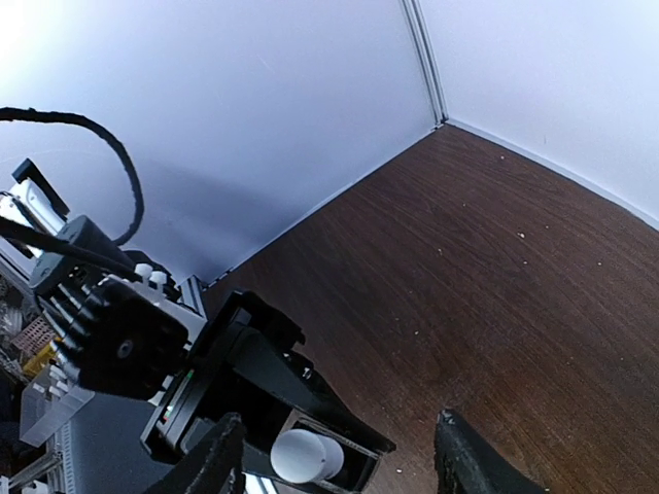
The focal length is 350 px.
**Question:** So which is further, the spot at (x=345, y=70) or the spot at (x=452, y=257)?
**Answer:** spot at (x=345, y=70)

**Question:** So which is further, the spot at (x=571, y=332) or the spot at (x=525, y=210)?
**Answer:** spot at (x=525, y=210)

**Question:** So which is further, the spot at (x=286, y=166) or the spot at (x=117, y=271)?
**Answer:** spot at (x=286, y=166)

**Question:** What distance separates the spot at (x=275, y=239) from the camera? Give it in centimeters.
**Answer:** 72.6

